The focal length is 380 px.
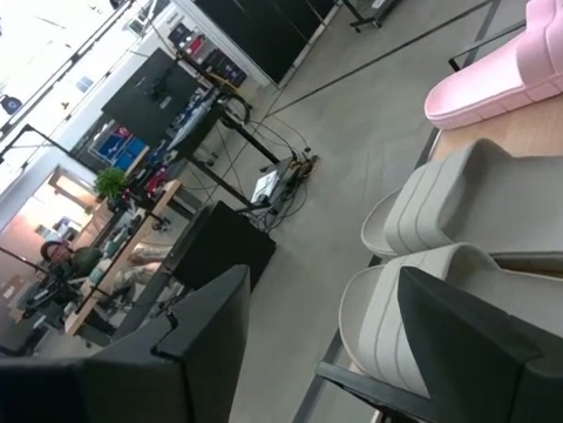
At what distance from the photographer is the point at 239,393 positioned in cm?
217.1

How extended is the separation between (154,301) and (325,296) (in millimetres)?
1300

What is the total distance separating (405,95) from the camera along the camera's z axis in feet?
9.173

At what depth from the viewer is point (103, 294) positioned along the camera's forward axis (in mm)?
2598

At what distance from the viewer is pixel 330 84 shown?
4.215 m

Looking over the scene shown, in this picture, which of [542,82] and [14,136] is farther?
[14,136]

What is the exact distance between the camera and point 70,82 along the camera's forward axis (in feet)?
14.069

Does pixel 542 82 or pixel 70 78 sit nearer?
pixel 542 82

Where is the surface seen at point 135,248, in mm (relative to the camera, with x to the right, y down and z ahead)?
(-1041, 264, 2733)

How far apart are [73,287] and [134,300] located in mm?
495

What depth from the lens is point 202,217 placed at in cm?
260.7

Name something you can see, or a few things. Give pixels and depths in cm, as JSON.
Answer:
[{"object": "grey slides", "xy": [523, 222], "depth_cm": 26.0}]

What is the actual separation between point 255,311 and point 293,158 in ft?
4.544

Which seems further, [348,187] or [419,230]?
[348,187]

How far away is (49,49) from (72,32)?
1.050 ft

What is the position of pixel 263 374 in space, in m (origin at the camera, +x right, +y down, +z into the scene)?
(-0.101, 0.912, 2.122)

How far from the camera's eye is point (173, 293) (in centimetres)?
290.6

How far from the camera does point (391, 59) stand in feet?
11.113
